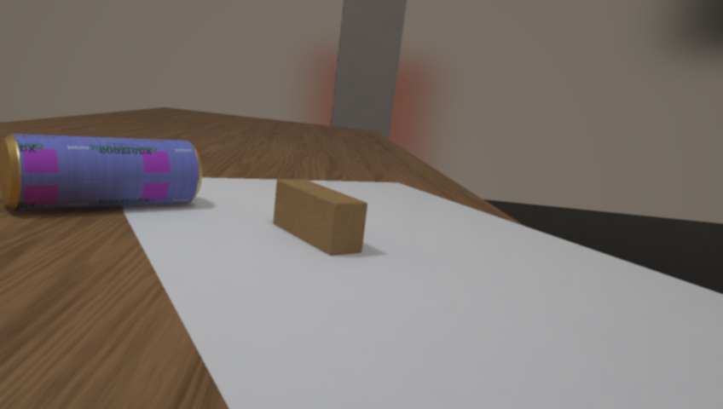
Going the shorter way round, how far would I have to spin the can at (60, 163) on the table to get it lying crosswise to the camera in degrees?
41°

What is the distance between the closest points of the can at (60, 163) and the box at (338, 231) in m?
0.069 m

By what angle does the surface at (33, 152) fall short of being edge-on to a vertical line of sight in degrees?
40°

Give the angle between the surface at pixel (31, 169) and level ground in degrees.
75°

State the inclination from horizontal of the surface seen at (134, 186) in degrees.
76°

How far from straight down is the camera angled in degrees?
79°

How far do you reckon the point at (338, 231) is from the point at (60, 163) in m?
0.199 m

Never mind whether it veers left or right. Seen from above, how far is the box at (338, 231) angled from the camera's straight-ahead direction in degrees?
37°

